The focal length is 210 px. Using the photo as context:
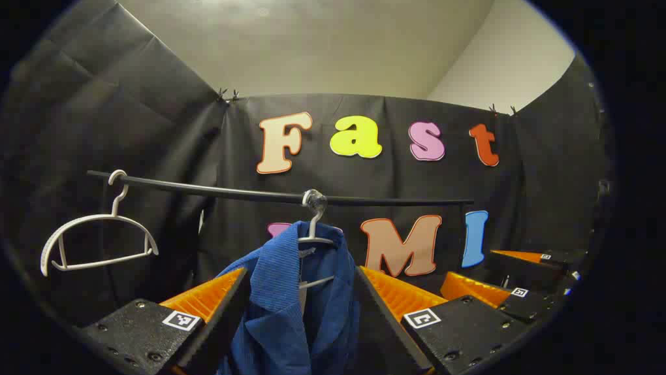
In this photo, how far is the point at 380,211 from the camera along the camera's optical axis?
2.521ft

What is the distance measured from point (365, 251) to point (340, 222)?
0.515ft

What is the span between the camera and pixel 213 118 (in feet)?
2.837

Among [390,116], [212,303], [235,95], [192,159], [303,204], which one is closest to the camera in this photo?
[212,303]

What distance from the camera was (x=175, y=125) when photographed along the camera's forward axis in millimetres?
608

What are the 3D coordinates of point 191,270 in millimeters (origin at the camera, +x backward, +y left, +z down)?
(-691, 594, 434)

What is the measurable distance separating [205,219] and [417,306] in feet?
3.101

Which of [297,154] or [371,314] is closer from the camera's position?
[371,314]

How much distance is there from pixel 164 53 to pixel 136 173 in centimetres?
55.6

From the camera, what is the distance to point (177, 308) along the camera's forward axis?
0.062 m

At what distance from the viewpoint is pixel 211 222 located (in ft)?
2.618

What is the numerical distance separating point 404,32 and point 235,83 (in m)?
1.332

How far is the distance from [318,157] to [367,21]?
1.261 meters

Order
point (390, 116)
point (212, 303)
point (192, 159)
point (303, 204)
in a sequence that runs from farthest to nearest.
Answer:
1. point (390, 116)
2. point (192, 159)
3. point (303, 204)
4. point (212, 303)

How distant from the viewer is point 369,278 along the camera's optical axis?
12.4 cm

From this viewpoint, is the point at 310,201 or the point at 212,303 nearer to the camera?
the point at 212,303

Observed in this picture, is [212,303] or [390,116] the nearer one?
[212,303]

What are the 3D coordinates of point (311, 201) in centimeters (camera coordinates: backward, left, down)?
(-32.9, 3.4, 2.6)

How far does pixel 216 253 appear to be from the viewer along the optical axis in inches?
29.77

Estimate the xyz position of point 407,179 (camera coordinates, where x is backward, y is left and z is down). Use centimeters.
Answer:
(-80.4, -30.0, -3.0)

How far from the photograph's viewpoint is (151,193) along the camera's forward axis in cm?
50.7

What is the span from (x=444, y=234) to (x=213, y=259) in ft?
3.197

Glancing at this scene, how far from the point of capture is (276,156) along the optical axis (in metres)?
0.863
